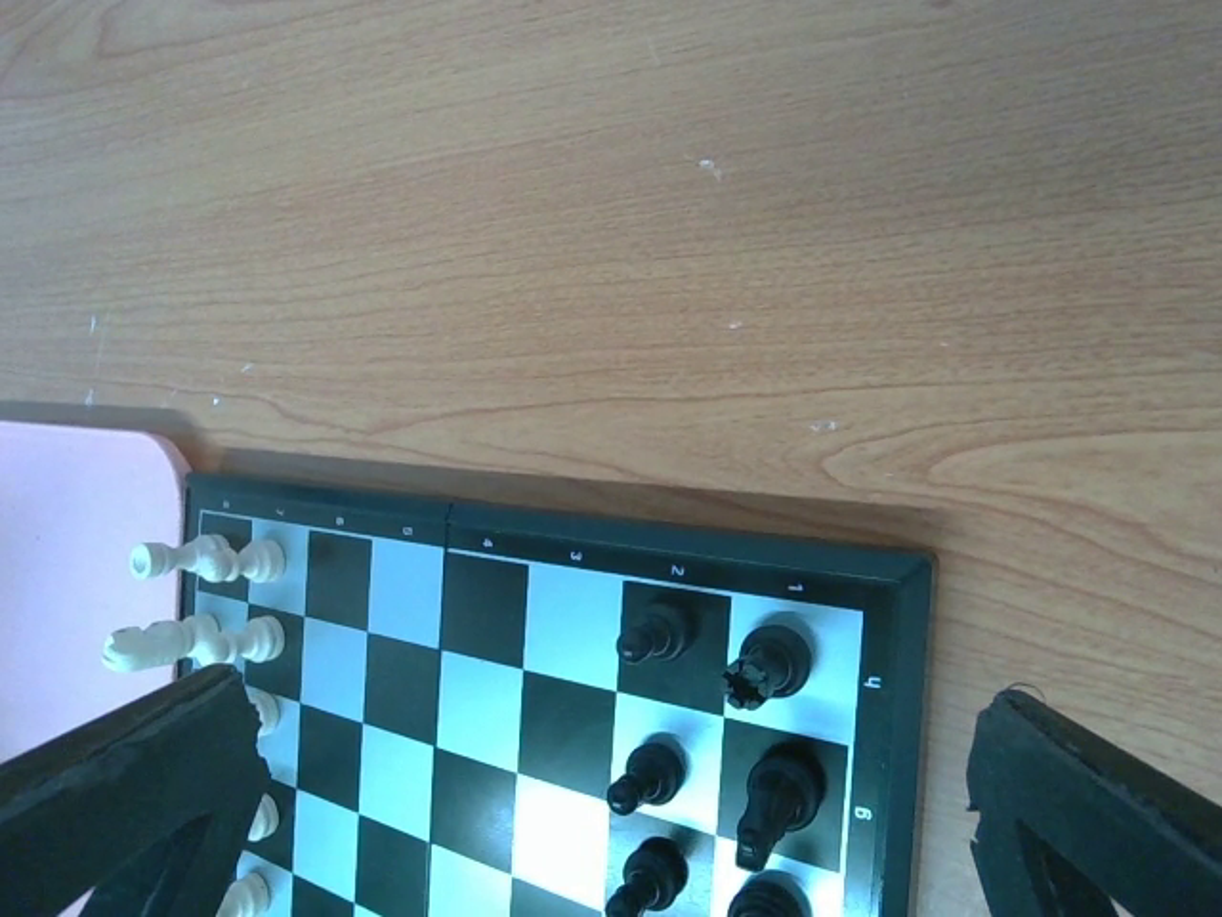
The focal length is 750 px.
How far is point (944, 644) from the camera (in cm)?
18.4
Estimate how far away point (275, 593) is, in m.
0.277
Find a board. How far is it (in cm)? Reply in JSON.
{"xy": [464, 711], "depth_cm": 23.4}
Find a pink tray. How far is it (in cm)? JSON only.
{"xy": [86, 495], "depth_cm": 36.3}
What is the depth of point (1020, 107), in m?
0.177
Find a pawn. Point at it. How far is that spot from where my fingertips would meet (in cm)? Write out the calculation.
Where the fingertips would meet: pixel (620, 722), depth ≈ 9.5 cm
Pawn: pixel (652, 782), depth ≈ 19.4 cm
Ahead = object depth − fingertip depth = 19.4 − 9.5 = 9.9 cm
Right of the fingertips ≈ 0.9 cm
Down from the fingertips ≈ 5.1 cm
Straight-line distance = √(ahead² + right² + down²) = √(9.9² + 0.9² + 5.1²) = 11.2 cm
